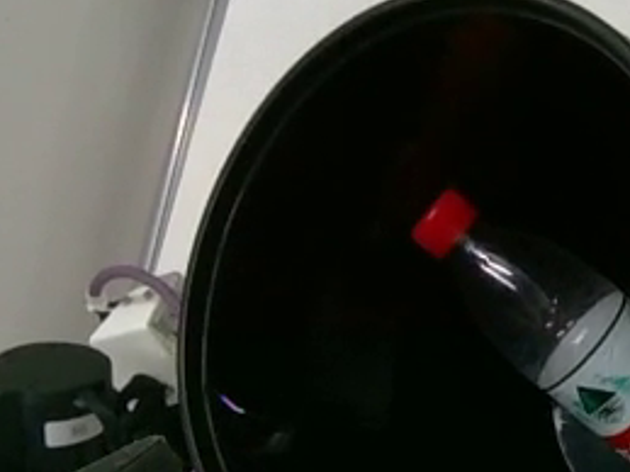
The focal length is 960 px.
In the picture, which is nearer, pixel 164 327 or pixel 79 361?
pixel 79 361

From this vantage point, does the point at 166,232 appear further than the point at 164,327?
Yes

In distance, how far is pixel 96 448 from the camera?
0.495 m

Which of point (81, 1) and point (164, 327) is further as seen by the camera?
point (81, 1)

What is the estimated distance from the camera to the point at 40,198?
91.6cm

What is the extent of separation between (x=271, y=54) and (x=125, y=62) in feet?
0.559

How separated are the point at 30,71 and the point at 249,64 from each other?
7.33 inches

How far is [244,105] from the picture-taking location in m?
0.868

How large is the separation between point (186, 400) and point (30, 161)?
554 millimetres

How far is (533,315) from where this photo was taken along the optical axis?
0.445m

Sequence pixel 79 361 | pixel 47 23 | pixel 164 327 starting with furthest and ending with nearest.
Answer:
pixel 47 23
pixel 164 327
pixel 79 361

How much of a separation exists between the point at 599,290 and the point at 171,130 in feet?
2.048

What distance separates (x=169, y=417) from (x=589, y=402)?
248 mm

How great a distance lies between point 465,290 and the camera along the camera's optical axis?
0.462 meters

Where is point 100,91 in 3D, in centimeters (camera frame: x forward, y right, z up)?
(94.5, -19.0, 12.9)

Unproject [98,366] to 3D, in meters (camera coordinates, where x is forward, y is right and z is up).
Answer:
(0.495, -0.105, -0.066)

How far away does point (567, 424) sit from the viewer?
0.562 meters

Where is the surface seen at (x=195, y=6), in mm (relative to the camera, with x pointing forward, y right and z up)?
(1002, -111, 222)

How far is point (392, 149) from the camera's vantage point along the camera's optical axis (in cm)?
44.5

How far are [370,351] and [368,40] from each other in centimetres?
15.4

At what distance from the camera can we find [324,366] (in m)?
0.451

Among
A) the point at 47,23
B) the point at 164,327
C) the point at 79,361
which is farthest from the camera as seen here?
the point at 47,23

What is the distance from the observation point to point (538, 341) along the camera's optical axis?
443 millimetres
